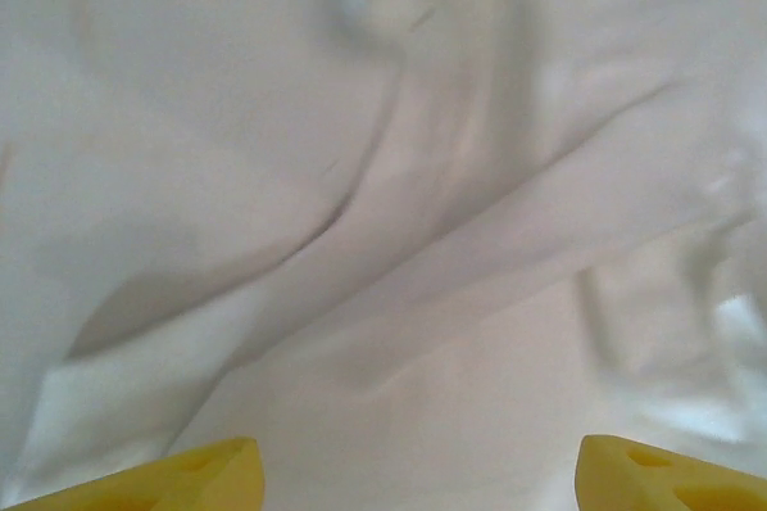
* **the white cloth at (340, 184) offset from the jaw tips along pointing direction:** 6.9 centimeters
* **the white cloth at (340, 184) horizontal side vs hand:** left
